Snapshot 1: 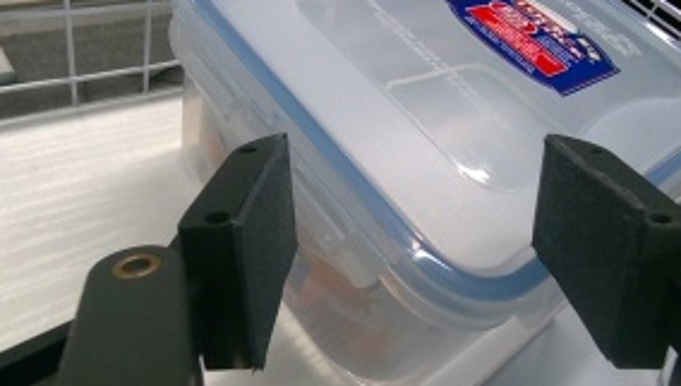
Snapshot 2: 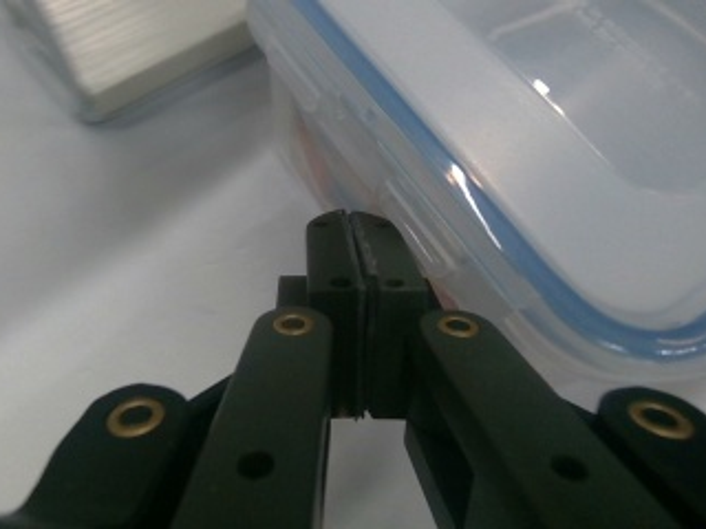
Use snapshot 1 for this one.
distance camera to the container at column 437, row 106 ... 13.2 cm
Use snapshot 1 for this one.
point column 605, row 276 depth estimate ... 8.0 cm
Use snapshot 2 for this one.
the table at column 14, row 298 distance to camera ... 12.6 cm
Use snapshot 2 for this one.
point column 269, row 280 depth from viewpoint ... 13.9 cm
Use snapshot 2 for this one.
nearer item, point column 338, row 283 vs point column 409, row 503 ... point column 338, row 283
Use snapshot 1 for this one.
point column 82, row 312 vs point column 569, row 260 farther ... point column 569, row 260
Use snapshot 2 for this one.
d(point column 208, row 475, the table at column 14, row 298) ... 11.1 cm
